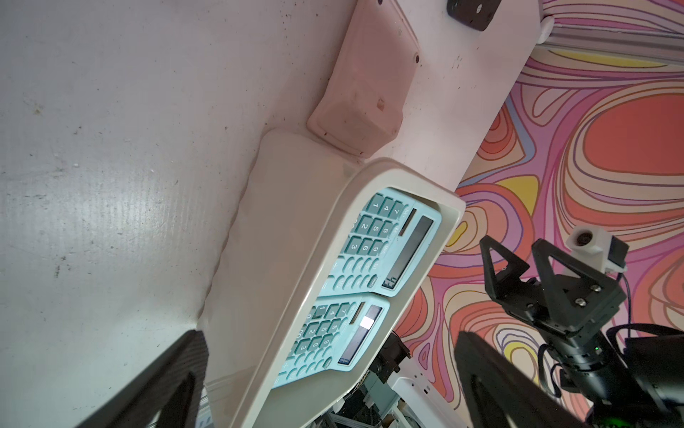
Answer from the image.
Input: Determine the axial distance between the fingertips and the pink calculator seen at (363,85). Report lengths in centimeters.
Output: approx. 20.6 cm
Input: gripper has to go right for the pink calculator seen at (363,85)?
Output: yep
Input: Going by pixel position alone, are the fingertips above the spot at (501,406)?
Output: yep
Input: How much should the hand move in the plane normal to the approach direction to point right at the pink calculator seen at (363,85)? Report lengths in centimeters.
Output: right 2.0 cm, then up 8.5 cm
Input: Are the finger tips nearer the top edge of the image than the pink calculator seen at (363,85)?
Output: nope
